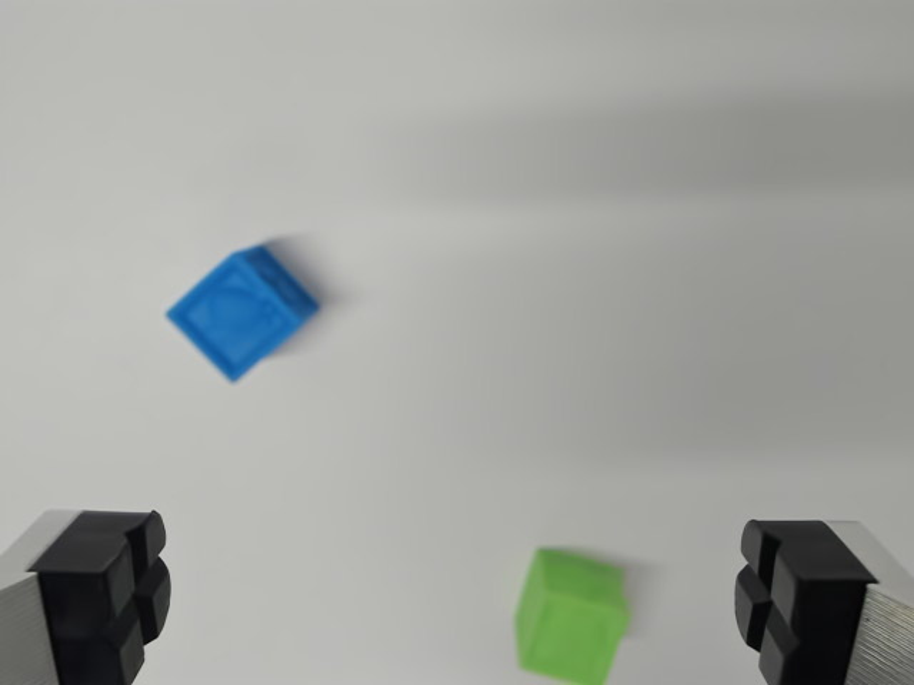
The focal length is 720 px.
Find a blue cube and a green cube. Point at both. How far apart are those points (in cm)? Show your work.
Blue cube: pixel (240, 313), depth ≈ 40.6 cm
Green cube: pixel (571, 618), depth ≈ 43.4 cm
Offset across the image ≈ 26.2 cm
Depth offset = 43.4 - 40.6 = 2.8 cm
Distance = √(offset across the image² + depth offset²) = √(26.2² + 2.8²) = 26.3 cm
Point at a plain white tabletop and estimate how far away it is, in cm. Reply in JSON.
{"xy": [600, 284], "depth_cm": 44.7}
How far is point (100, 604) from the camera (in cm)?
9.0
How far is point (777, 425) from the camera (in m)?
0.463
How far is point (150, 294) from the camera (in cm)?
45.5
